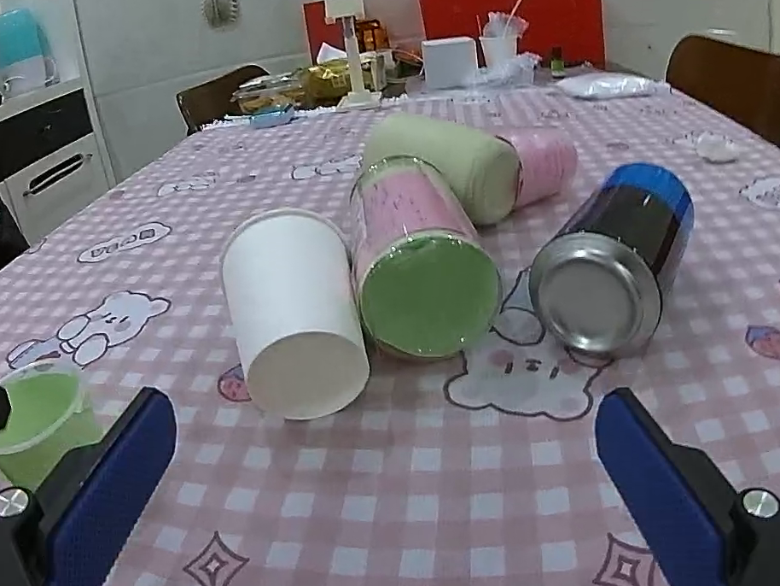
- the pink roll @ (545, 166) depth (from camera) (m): 0.379
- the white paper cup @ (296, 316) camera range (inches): 8.2
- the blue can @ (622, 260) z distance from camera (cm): 20.2
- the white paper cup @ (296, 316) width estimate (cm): 5.7
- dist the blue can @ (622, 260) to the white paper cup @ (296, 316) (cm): 13.5
